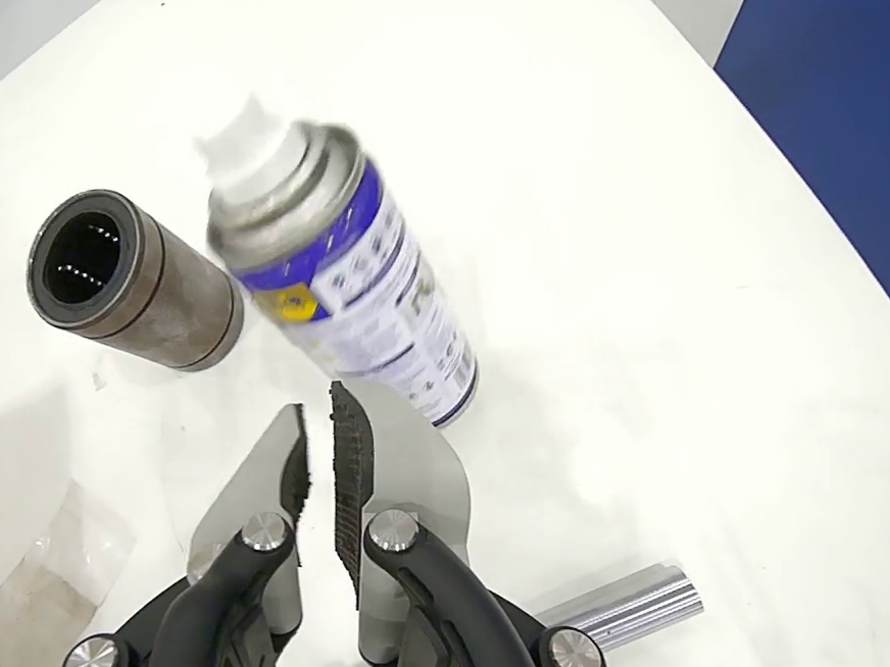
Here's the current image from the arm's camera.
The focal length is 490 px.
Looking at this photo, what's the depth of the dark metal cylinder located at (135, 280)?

Around 16.1 centimeters.

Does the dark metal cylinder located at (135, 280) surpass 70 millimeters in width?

No

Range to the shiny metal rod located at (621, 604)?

Maybe 16.0 centimeters.

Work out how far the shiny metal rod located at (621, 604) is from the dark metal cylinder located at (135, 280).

They're about 19.3 centimeters apart.

